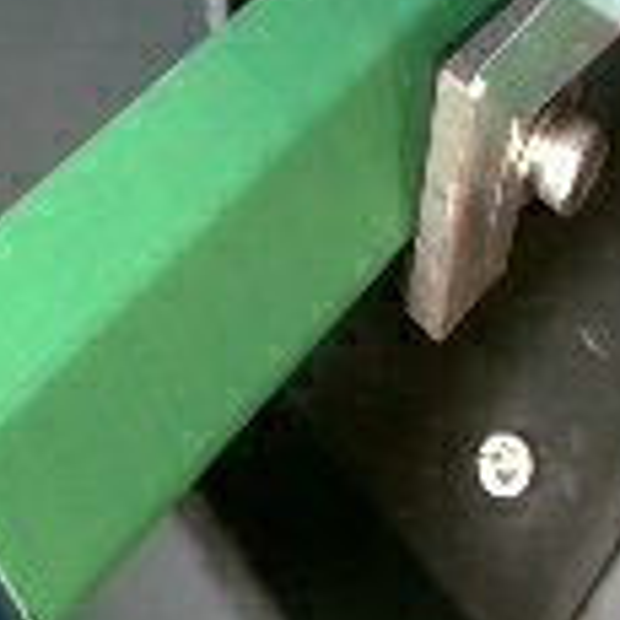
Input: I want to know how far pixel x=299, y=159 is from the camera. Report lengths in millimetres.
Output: 126
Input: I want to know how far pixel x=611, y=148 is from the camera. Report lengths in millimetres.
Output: 157
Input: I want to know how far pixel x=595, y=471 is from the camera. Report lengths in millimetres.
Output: 158
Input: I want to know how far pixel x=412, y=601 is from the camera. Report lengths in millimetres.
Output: 160
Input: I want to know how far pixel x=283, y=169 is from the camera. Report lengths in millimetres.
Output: 124
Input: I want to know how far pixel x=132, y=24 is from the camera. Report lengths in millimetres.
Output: 235
